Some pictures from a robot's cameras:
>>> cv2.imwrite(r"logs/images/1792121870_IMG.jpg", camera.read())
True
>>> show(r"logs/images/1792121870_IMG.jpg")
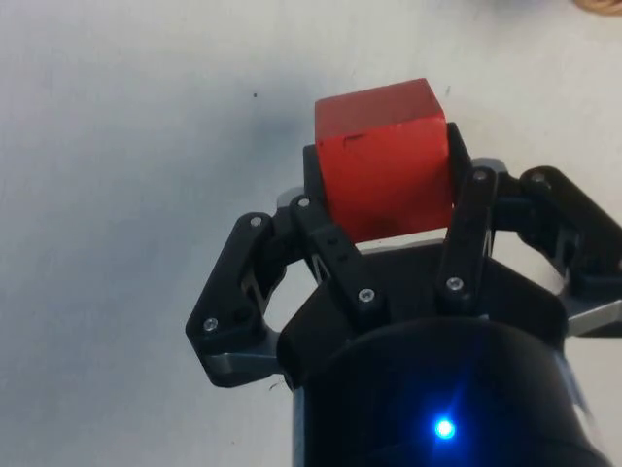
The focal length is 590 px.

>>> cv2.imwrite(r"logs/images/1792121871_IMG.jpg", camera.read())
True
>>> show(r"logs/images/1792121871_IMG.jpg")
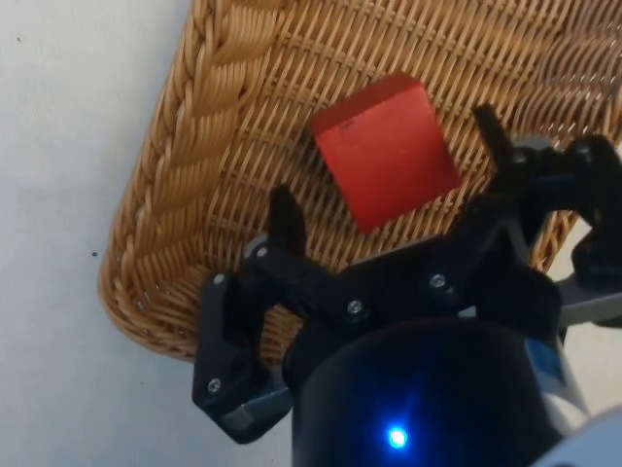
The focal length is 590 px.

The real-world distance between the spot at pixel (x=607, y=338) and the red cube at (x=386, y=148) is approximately 218 mm.
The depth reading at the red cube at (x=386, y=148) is 255 mm.
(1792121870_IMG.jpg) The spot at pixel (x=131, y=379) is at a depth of 446 mm.
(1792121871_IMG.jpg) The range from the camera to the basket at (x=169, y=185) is 268 mm.
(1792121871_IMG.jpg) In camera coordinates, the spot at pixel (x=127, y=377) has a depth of 362 mm.
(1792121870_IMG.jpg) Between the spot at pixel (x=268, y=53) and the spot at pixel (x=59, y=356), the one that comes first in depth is the spot at pixel (x=268, y=53).
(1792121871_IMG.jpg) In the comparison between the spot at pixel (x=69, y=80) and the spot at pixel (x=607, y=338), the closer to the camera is the spot at pixel (x=69, y=80).
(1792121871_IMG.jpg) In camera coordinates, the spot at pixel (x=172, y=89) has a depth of 245 mm.
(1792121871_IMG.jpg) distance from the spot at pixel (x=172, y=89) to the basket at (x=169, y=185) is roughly 44 mm
